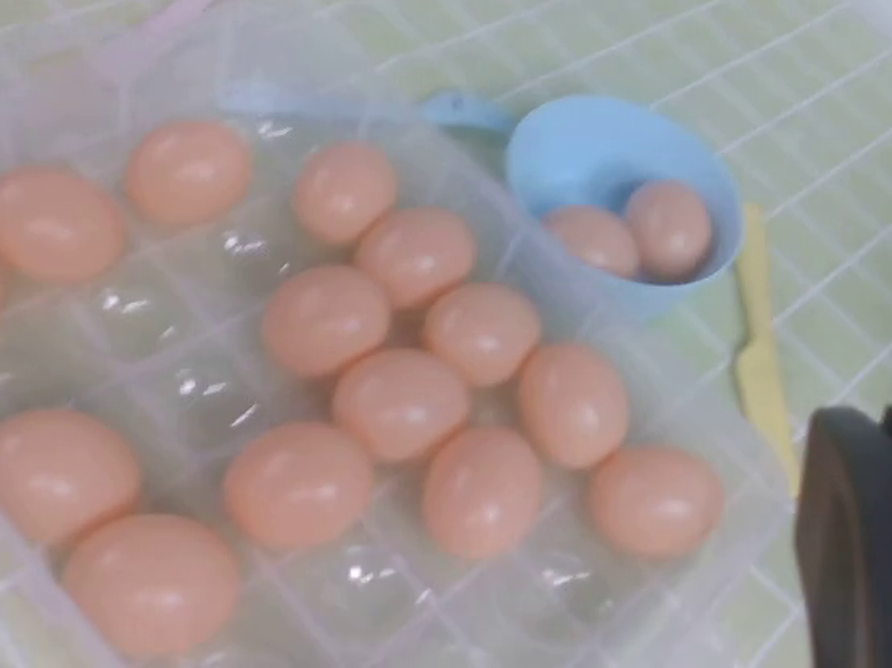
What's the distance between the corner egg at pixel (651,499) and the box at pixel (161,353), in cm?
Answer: 20.2cm
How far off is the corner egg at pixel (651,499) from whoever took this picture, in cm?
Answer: 38.0cm
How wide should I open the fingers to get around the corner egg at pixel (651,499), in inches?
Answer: 2.1in
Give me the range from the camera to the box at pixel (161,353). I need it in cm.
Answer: 39.0cm
